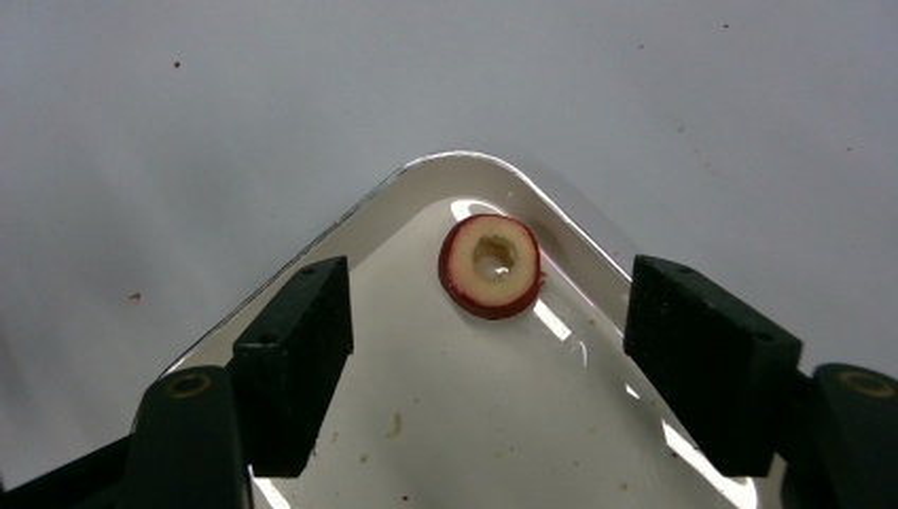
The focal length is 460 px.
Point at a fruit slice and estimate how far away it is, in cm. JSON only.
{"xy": [490, 274], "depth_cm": 13.3}
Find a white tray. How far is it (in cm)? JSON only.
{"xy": [494, 414], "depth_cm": 13.6}
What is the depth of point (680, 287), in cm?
8.3
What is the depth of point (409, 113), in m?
0.171
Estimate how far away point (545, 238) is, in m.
0.142
